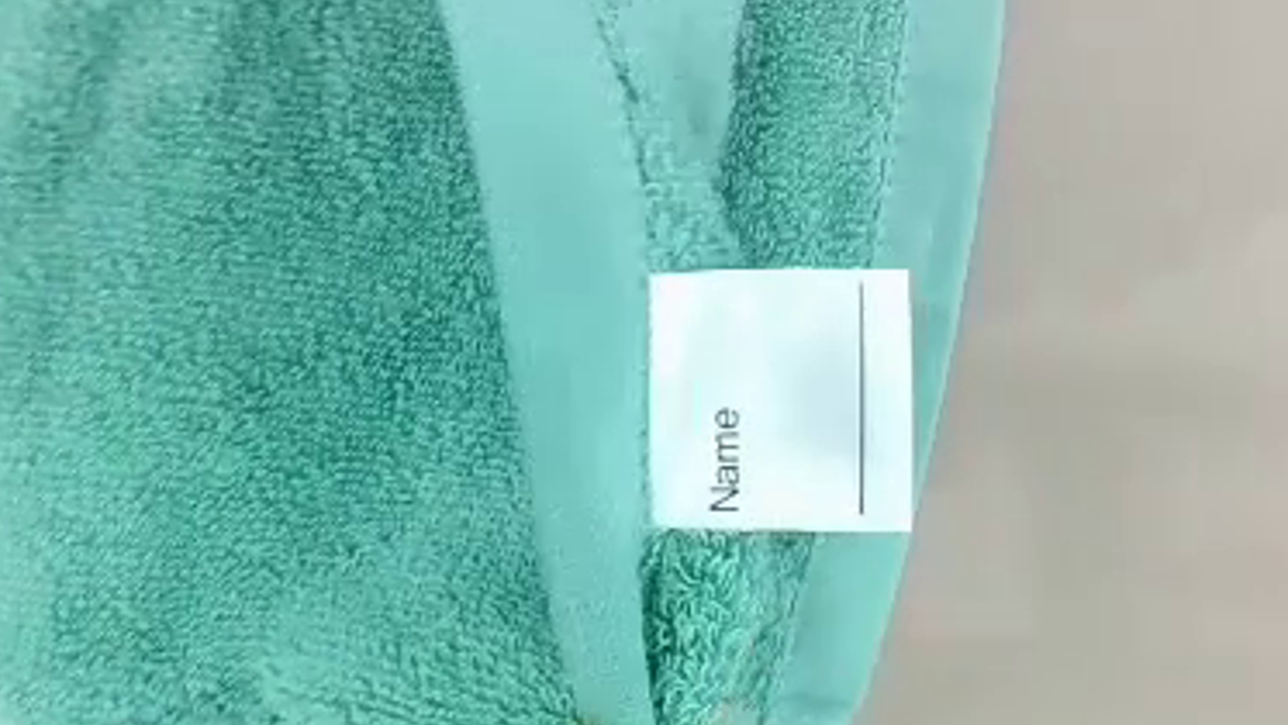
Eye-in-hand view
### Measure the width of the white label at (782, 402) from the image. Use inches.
1.2 in, roughly.

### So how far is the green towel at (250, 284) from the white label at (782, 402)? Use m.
They're about 0.084 m apart.

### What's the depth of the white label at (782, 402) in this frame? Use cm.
14.0 cm from the camera.

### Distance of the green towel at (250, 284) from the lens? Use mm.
178 mm, roughly.

